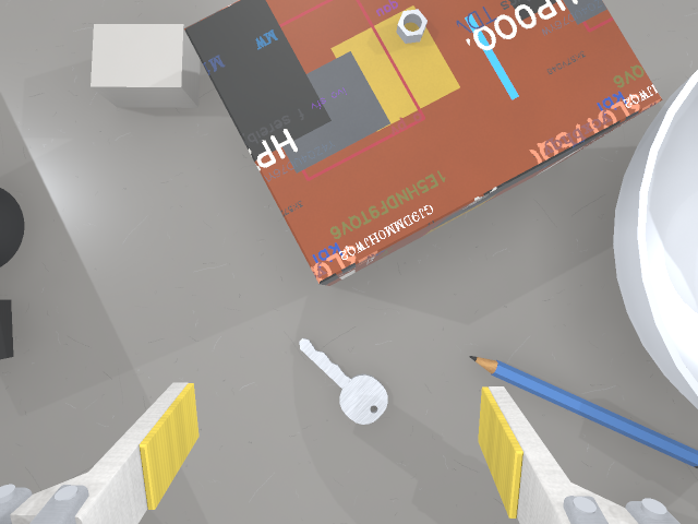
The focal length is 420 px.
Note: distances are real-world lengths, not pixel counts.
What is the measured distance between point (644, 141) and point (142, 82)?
0.764 ft

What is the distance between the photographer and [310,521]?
0.223m

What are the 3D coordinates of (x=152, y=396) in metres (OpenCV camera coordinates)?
(-0.106, 0.072, 0.228)

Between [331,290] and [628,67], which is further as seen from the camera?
[331,290]

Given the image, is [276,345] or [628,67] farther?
[276,345]

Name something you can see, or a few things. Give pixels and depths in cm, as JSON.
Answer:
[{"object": "nut", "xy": [414, 19], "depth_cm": 15.9}, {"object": "key", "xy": [353, 388], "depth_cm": 22.4}, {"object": "block", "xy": [145, 66], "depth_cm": 21.5}, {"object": "box", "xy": [411, 110], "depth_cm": 15.9}, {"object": "pencil", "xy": [590, 411], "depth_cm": 21.7}]

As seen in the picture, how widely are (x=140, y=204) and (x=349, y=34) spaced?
0.484ft

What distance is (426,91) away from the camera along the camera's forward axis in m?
0.159

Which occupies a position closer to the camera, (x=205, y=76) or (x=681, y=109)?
(x=681, y=109)

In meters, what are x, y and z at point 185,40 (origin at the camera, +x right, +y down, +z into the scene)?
(-0.084, -0.114, 0.219)

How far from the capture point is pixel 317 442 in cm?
22.5

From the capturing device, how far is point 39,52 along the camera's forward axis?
0.241m

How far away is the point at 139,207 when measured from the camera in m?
0.234

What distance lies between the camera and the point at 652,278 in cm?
22.3

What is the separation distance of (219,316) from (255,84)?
12.4 cm

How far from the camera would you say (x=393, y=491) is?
0.733 feet

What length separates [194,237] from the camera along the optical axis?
9.18 inches

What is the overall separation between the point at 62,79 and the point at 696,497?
1.349 feet
